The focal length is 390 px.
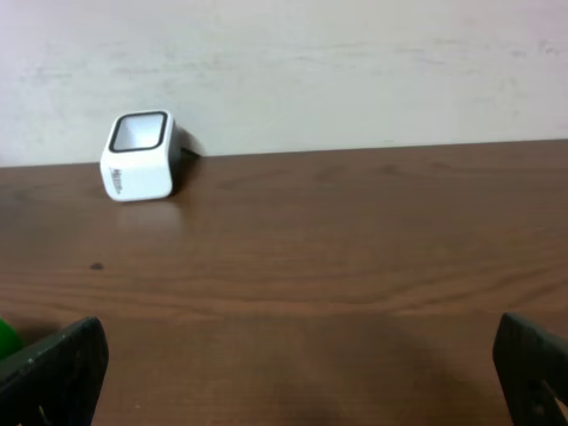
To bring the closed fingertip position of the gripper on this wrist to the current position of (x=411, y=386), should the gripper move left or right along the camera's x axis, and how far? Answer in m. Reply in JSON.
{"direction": "right", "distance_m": 0.083}

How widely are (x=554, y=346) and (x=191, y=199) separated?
1.570ft

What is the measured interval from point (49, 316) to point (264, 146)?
377 mm

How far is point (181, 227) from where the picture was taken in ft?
1.497

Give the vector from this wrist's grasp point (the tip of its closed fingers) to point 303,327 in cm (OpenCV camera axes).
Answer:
(1.3, 5.8, 21.5)

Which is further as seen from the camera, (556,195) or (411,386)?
(556,195)

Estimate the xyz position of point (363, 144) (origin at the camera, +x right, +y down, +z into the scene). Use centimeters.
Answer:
(12.6, -10.7, 59.9)

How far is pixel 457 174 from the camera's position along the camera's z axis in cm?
49.9

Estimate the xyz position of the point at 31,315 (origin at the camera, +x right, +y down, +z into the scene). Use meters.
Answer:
(-0.231, 0.094, 0.357)

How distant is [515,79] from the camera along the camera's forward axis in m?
0.530

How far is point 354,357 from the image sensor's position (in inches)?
11.01

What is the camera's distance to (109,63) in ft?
1.853

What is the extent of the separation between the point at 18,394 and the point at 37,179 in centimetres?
66.8

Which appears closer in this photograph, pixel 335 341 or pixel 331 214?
pixel 335 341

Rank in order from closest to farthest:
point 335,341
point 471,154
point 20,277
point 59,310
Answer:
point 335,341 < point 59,310 < point 20,277 < point 471,154

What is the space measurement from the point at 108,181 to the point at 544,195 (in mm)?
537

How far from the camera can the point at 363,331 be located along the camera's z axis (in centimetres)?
29.9

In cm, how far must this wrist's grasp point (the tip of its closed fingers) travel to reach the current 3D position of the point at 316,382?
19.2

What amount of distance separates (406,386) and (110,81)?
565 mm

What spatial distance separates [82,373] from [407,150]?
0.559 meters

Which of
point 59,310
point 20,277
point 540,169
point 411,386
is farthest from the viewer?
point 540,169

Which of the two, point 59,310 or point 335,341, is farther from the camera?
point 59,310

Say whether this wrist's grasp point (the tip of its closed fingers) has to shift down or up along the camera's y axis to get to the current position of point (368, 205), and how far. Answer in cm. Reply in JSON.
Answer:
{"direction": "up", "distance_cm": 4.4}

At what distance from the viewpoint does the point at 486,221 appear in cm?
40.5

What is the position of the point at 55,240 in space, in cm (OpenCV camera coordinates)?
(-27.2, 3.3, 46.3)

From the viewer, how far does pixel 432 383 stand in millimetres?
256

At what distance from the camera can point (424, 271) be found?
1.145ft
